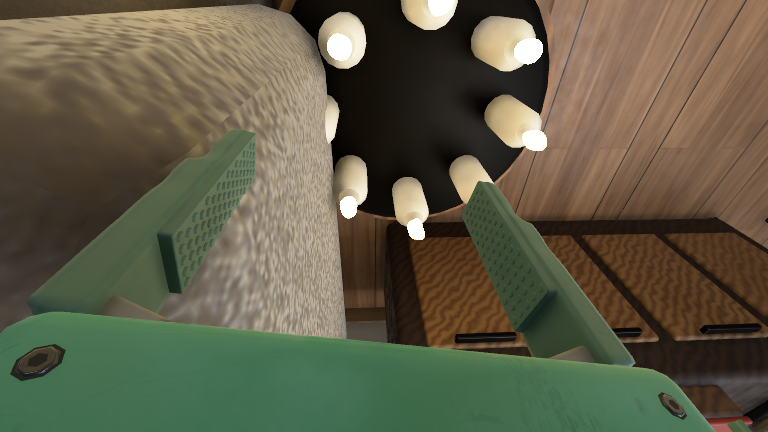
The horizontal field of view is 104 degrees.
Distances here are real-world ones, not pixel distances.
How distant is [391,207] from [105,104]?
631mm

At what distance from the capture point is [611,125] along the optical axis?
1.186 metres

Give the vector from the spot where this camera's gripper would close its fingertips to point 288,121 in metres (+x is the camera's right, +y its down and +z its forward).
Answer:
(-0.077, -0.065, 0.121)

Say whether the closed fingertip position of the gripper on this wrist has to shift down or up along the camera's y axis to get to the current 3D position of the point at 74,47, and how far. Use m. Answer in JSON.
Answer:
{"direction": "up", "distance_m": 0.053}

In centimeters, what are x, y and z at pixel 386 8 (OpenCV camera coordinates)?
(0.4, -34.2, 49.9)

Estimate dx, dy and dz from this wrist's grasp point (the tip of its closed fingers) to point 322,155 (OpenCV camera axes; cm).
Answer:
(-8.6, -7.3, 31.2)

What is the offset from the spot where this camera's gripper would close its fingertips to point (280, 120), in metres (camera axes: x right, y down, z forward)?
(-0.078, -0.060, 0.103)

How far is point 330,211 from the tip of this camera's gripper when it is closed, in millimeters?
416

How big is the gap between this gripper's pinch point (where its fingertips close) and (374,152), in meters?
0.516

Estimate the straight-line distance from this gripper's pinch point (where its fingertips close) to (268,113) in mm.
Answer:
128

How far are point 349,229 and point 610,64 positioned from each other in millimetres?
1175

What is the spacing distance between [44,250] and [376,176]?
0.604 m

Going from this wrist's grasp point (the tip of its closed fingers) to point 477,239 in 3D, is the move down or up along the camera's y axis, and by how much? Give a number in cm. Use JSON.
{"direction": "down", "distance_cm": 2.9}

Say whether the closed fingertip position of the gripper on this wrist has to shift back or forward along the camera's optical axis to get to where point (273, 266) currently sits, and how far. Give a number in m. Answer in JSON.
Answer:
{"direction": "forward", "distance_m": 0.065}

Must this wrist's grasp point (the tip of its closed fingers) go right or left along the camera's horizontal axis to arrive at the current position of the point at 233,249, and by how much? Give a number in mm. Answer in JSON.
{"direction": "left", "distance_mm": 69}

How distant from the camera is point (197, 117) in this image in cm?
14.9

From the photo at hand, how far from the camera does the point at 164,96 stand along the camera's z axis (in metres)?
0.141

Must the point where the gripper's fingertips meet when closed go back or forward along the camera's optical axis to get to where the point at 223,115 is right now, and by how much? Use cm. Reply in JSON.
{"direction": "forward", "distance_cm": 2.2}

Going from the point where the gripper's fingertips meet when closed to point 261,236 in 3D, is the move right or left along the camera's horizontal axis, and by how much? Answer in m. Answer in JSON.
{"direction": "left", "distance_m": 0.069}

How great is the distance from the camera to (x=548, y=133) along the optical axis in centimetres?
119.1
